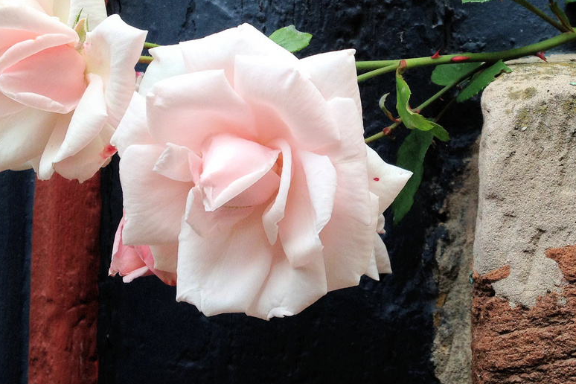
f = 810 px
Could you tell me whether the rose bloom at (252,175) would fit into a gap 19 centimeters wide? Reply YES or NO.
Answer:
YES
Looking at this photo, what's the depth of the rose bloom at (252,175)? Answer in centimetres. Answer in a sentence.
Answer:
The rose bloom at (252,175) sits about 21.4 centimeters away.
